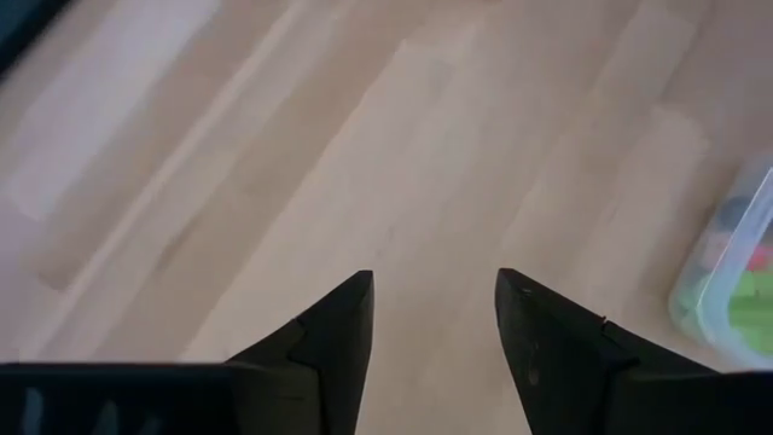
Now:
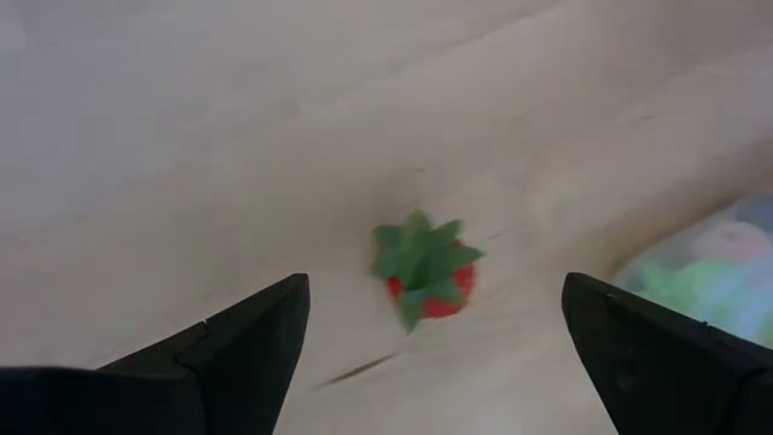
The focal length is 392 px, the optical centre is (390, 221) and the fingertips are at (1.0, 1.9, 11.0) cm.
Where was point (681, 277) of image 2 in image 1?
[697, 290]
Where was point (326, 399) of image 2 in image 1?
out of view
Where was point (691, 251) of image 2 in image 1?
[701, 268]
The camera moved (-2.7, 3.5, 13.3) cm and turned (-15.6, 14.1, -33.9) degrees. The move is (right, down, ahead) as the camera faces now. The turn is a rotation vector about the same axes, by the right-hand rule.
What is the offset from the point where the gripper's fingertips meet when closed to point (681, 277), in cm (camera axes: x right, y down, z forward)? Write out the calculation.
Same point in image 1: (697, 290)
Lens distortion: small
Corrected for the turn = (697, 290) rotated by (15.6, -14.1, 33.9) degrees = (513, 293)
Disparity in x = 513 - 681 = -168 px
Pixels from centre = 513 - 390 = 123 px
Depth = (focal length × move right - pixels from centre × move ahead) / disparity = (392 × (-2.7) - 123 × 13.3) / (-168) = (-1058.4 - 1635.9) / (-168) = -2694.3 / (-168) = 16.0 cm
Right of the camera = (x - centre x) × depth / focal length = (681 - 390) × 16.0 / 392 = 11.9 cm
Down from the camera = (y - centre y) × depth / focal length = (277 - 221) × 16.0 / 392 = 2.3 cm
Offset = (right, down, depth) - fingertips = (11.9, 2.3, 16.0) - (1.0, 1.9, 11.0) = (10.9, 0.4, 5.0) cm
Would closing now pinch that exact spot? no
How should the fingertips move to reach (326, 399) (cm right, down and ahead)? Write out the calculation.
Same point in image 1: out of view, so can't triangulate
Depth by eye ≈ 15.7 cm
Right of the camera = (x - centre x) × depth / focal length = (326 - 390) × 15.7 / 392 = -2.6 cm
Down from the camera = (y - centre y) × depth / focal length = (399 - 221) × 15.7 / 392 = 7.1 cm
Offset = (right, down, depth) - fingertips = (-2.6, 7.1, 15.7) - (1.0, 1.9, 11.0) = (-3.6, 5.2, 4.7) cm
Would closing now pinch that exact spot? no
